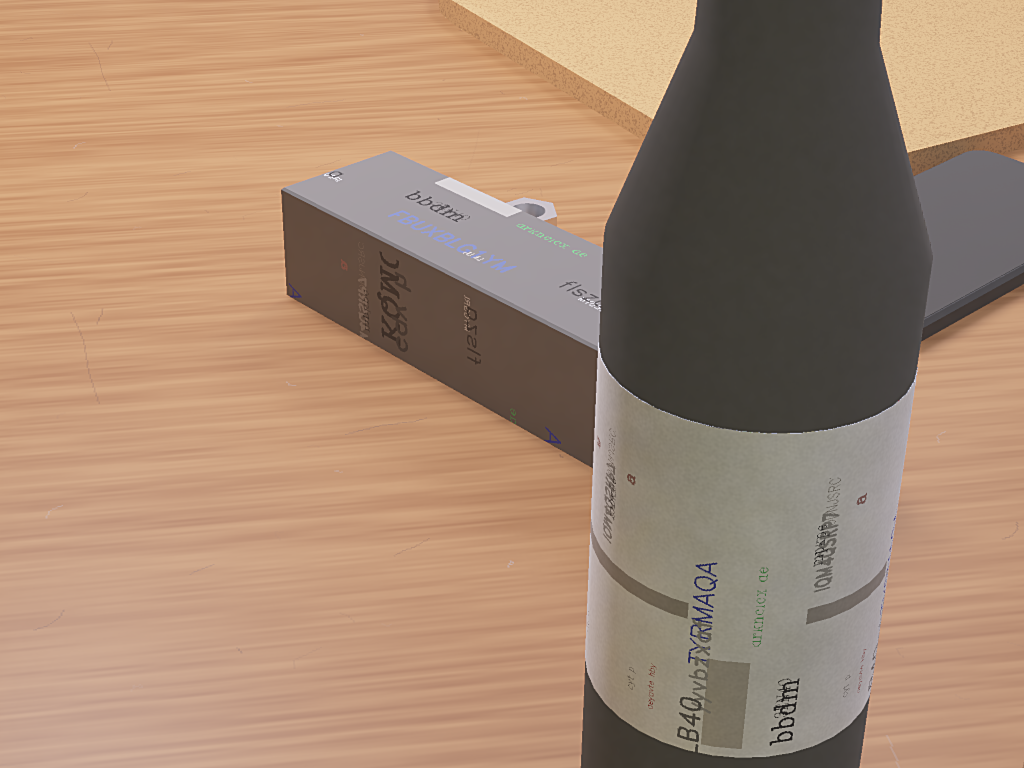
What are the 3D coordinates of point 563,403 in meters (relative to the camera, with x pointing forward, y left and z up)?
(0.523, -0.015, -0.006)

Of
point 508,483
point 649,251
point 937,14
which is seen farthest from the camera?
point 937,14

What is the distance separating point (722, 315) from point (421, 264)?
0.245m

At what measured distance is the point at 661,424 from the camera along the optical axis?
1.090 ft

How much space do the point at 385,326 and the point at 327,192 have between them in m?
0.049

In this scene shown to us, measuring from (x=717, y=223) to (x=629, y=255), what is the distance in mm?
20

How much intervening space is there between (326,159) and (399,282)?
0.163 m

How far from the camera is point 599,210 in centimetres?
67.4

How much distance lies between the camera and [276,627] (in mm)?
460

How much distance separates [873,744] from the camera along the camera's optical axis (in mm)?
426

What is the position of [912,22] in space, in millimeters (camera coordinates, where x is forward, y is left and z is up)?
(846, -184, 166)

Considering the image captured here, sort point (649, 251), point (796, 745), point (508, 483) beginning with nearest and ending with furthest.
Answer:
1. point (649, 251)
2. point (796, 745)
3. point (508, 483)

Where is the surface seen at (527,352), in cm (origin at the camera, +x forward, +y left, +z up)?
(52.7, -0.4, 0.9)

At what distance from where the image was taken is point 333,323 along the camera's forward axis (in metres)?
0.597

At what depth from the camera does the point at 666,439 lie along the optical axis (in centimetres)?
33.3

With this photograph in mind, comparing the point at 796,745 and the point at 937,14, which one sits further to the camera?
the point at 937,14

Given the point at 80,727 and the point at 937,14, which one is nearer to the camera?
the point at 80,727

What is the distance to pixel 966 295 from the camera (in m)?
0.602

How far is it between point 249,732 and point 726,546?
143mm

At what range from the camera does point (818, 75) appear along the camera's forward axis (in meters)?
0.306

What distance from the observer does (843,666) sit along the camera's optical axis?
1.179 feet

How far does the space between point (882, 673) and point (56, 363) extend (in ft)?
0.897

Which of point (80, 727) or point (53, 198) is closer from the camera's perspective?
point (80, 727)
